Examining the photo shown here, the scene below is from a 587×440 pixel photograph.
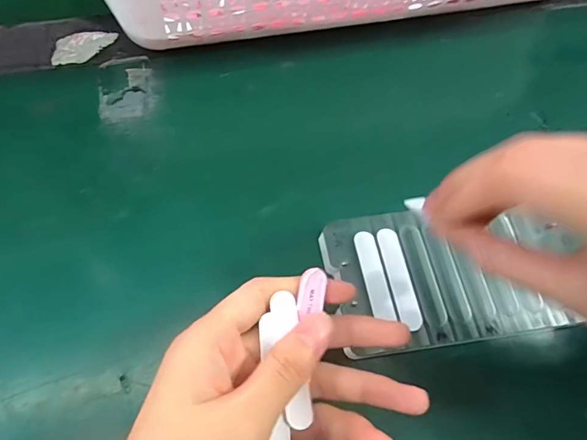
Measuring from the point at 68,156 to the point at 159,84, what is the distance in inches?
2.86

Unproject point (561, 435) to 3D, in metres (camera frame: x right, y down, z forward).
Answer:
(0.122, 0.099, 0.206)

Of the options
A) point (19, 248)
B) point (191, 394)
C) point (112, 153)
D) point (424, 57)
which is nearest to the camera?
point (191, 394)

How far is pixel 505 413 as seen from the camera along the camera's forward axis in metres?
0.21

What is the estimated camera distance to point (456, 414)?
0.669 feet

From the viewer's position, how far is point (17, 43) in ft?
0.84

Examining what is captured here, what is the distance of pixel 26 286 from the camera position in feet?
0.65

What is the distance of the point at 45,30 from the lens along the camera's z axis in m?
0.26

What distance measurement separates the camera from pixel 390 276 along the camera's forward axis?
212 millimetres

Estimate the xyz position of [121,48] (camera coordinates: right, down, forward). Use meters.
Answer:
(-0.113, -0.112, 0.264)

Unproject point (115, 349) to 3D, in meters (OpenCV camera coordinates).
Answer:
(-0.087, 0.063, 0.194)

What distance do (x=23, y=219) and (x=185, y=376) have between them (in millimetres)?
144

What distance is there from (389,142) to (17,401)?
9.14 inches

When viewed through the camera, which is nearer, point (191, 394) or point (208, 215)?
point (191, 394)

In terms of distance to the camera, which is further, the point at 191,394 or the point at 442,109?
the point at 442,109

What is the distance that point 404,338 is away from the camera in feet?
0.56

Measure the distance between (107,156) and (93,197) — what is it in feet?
0.09

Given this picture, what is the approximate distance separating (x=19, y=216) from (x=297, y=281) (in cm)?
15.7

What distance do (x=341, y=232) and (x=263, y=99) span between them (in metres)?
0.10

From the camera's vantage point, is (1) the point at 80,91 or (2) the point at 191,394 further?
(1) the point at 80,91

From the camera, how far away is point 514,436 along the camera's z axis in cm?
20.4

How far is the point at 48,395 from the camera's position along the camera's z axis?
179 millimetres

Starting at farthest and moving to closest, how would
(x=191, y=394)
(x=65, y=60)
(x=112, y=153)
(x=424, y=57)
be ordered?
(x=424, y=57) → (x=65, y=60) → (x=112, y=153) → (x=191, y=394)
